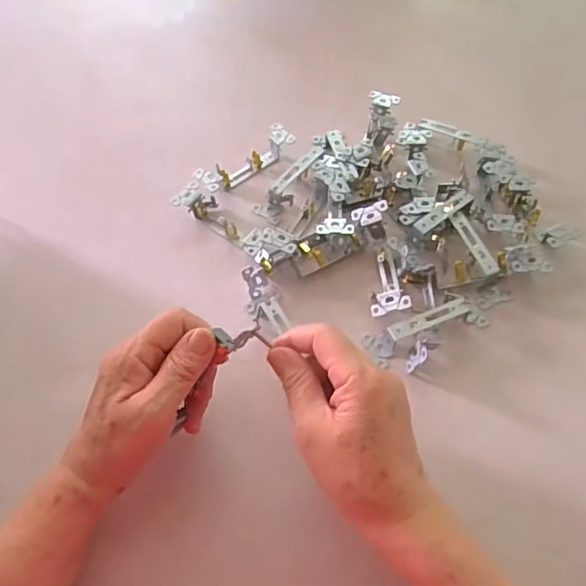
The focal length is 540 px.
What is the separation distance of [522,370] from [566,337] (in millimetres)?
49

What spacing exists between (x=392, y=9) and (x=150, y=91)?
12.74 inches

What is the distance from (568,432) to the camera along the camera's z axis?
0.40 m

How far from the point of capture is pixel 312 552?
38.5 centimetres

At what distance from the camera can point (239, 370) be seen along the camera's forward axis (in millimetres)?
446

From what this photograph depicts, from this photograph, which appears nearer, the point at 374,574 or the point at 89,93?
the point at 374,574

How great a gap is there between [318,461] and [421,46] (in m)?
0.54

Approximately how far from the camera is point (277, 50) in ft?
2.12

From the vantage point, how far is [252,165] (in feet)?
1.80

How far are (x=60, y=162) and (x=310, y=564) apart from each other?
1.538 feet

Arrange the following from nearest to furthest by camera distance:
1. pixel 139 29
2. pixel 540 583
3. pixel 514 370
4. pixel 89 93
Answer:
1. pixel 540 583
2. pixel 514 370
3. pixel 89 93
4. pixel 139 29

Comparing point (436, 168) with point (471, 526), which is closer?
point (471, 526)

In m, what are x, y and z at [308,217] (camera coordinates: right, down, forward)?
(0.015, -0.074, 0.524)

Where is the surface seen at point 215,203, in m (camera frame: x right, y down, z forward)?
(-0.077, -0.088, 0.531)

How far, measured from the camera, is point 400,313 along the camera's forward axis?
0.45 metres

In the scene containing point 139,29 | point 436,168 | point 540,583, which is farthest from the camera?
point 139,29

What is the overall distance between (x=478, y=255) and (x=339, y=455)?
9.34 inches

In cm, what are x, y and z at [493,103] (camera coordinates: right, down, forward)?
(22.6, -21.3, 60.4)

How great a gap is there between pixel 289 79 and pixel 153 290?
0.995 ft

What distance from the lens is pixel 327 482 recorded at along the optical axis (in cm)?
31.8

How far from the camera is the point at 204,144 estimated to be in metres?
0.58

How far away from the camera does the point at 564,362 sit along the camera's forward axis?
0.43 metres

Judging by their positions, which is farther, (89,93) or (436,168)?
(89,93)
